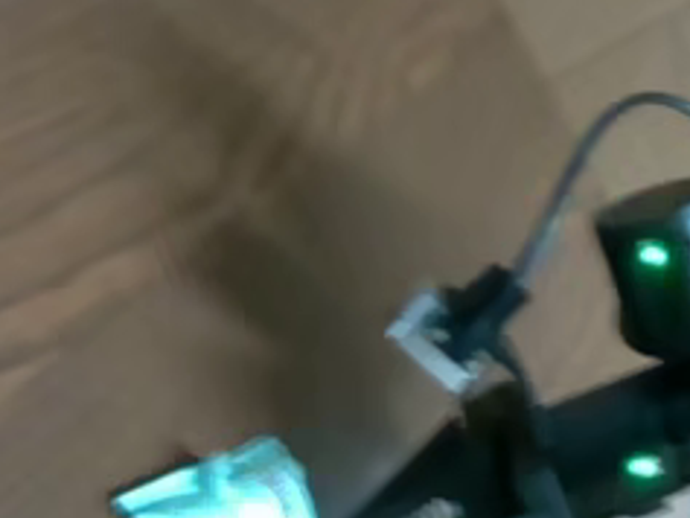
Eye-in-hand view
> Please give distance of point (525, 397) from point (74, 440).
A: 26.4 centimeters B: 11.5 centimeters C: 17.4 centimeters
C
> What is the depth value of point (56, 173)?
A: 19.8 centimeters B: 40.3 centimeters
B
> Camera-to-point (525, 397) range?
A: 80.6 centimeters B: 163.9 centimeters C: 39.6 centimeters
C
